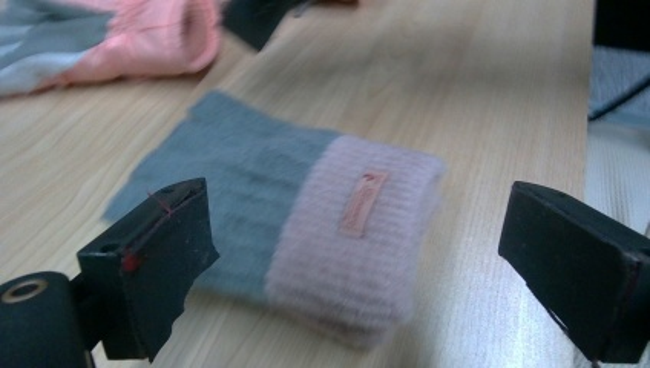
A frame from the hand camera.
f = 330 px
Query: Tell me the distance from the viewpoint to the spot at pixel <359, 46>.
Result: 0.258 m
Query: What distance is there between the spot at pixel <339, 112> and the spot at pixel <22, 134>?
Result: 0.220 m
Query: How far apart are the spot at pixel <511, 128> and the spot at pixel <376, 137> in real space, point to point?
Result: 0.080 m
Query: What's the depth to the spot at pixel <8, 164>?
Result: 0.212 m
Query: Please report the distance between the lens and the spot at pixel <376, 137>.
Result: 0.200 m
